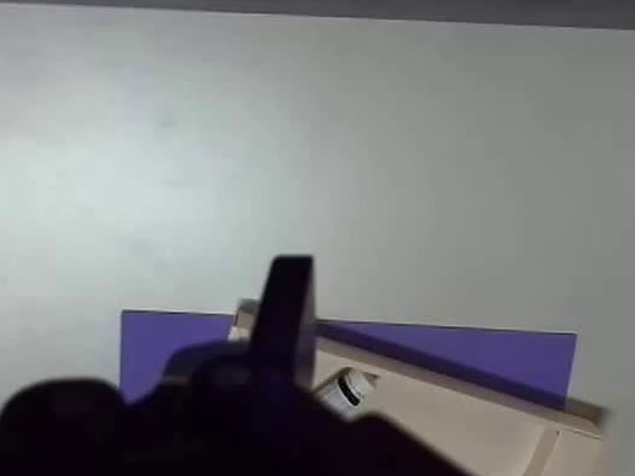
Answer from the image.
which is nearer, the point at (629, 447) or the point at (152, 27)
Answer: That's the point at (152, 27).
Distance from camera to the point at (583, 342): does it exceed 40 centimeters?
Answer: Yep
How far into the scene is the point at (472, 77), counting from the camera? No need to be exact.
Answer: 58 centimeters, roughly.
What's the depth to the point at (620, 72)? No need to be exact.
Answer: Depth: 58 centimeters.
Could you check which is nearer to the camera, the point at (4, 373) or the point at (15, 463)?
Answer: The point at (15, 463) is the nearer one.
